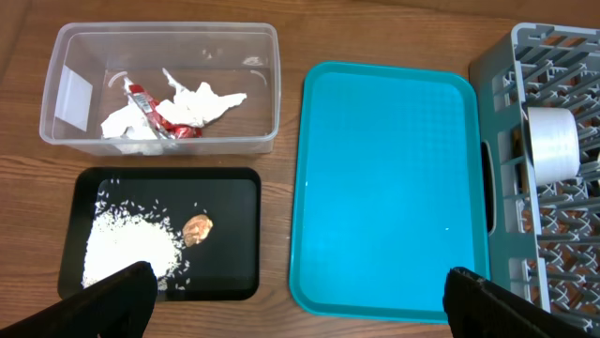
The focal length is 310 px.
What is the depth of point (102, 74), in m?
0.516
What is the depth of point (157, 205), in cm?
47.3
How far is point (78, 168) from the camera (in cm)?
48.3
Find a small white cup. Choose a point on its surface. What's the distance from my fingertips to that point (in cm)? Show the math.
Where the fingertips would meet: at (297, 277), depth ≈ 9.5 cm
Small white cup: at (553, 127), depth ≈ 39.9 cm
Ahead = object depth − fingertip depth = 39.9 − 9.5 = 30.4 cm
Right of the fingertips ≈ 33.6 cm
Down from the fingertips ≈ -9.0 cm
Total distance = √(ahead² + right² + down²) = √(30.4² + 33.6² + (-9.0)²) = 46.2 cm
